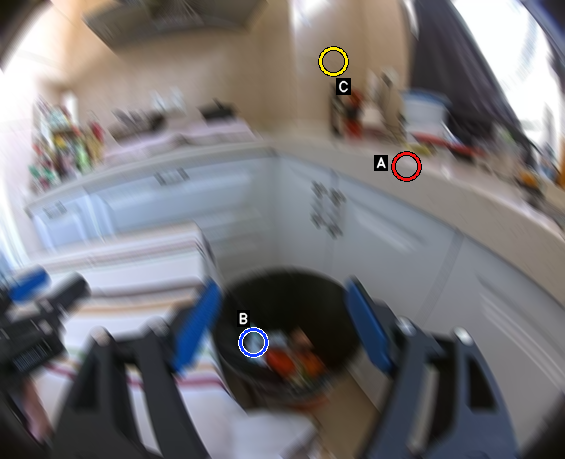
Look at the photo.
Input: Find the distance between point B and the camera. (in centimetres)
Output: 42.1 centimeters
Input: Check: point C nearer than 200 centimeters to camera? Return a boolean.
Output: True
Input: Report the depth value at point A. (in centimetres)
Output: 28.6 centimeters
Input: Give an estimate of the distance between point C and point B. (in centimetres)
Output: 115.4 centimeters
